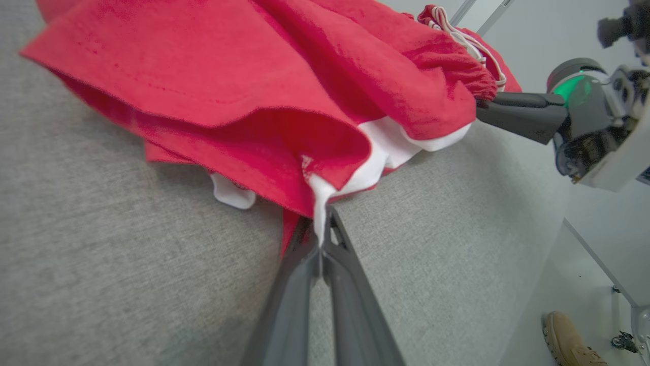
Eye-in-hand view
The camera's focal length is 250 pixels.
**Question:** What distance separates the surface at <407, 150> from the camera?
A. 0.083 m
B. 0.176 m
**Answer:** B

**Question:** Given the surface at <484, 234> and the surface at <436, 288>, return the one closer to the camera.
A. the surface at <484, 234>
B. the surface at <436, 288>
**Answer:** B

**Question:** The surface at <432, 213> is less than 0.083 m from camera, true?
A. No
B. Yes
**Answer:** A

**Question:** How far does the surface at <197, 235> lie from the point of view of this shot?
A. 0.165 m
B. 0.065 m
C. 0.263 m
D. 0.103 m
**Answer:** D

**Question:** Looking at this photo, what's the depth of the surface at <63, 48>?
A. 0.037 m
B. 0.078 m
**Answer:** B

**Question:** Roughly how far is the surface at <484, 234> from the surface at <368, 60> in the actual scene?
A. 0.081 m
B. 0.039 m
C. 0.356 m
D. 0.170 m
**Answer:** D

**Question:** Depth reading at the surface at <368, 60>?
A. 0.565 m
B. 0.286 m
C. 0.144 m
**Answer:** C

